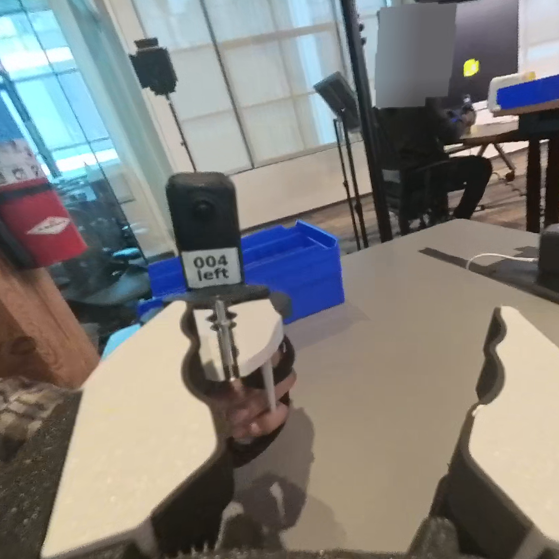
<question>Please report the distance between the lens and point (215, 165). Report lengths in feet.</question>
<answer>The camera is 16.5 ft from point (215, 165).</answer>
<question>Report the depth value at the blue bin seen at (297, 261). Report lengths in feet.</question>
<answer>The depth is 1.7 ft.</answer>
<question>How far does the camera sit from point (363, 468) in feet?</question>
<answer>Approximately 0.9 ft.</answer>
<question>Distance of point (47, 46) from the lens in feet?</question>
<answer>Somewhere near 14.2 ft.</answer>
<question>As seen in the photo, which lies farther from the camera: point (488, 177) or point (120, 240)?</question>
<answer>That would be point (120, 240).</answer>
